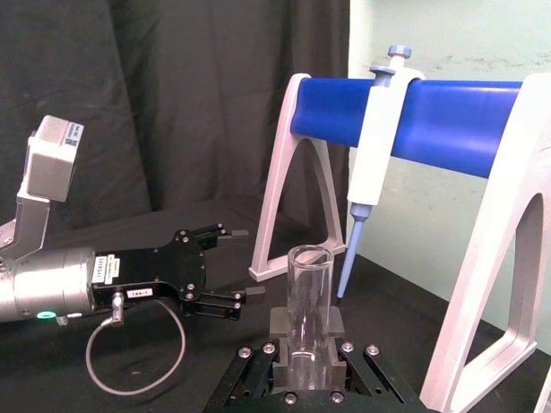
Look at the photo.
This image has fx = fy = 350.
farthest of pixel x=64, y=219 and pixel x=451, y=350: Pixel x=64, y=219.
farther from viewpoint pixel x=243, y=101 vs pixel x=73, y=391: Pixel x=243, y=101.
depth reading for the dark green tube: No dark green tube visible.
